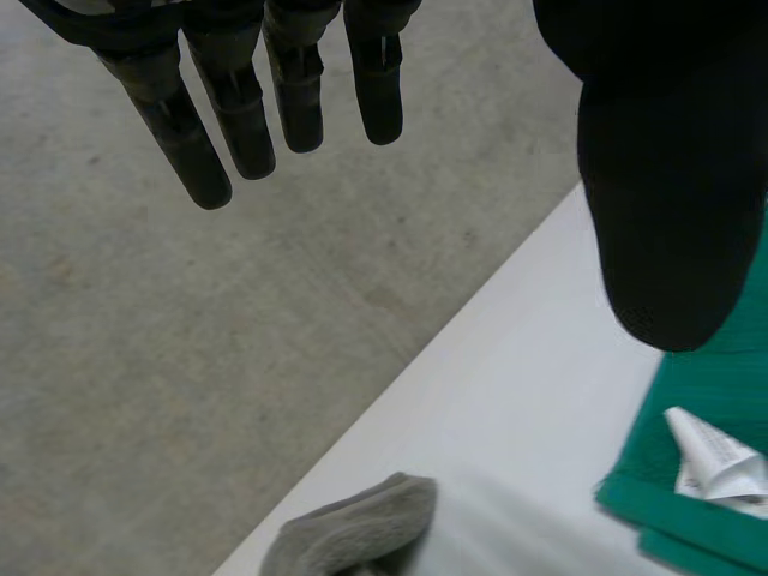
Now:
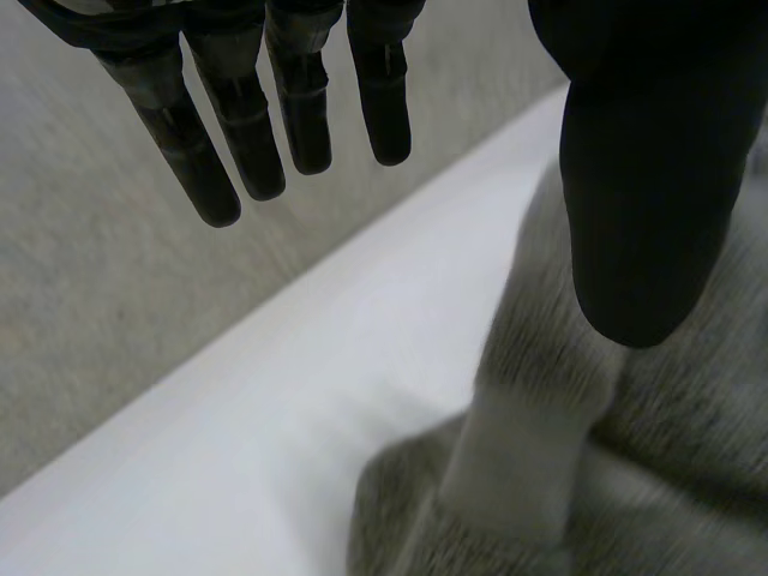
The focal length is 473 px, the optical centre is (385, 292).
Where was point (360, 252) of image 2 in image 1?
[474, 325]
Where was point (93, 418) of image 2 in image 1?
[250, 519]
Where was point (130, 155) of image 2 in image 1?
[255, 272]
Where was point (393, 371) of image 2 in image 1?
[558, 458]
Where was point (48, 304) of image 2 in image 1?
[203, 417]
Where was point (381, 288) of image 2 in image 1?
[512, 365]
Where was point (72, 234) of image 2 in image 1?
[216, 351]
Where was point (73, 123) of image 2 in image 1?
[208, 254]
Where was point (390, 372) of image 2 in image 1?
[555, 459]
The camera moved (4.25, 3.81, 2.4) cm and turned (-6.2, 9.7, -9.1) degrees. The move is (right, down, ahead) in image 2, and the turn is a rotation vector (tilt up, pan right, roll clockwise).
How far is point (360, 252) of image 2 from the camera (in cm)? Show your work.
Same point in image 1: (474, 325)
Lens distortion: small
Corrected for the turn = (474, 325) rotated by (6.2, -9.7, 9.1) degrees = (391, 281)
Shift in x = 391 - 360 = 31 px
Pixels from centre = 391 - 385 = 6 px
Depth = (focal length · move right - pixels from centre · move ahead) / shift = (473 · 4.25 - 6 · 2.4) / 31 = (2010.25 - 14.4) / 31 = 1995.85 / 31 = 64.4 cm
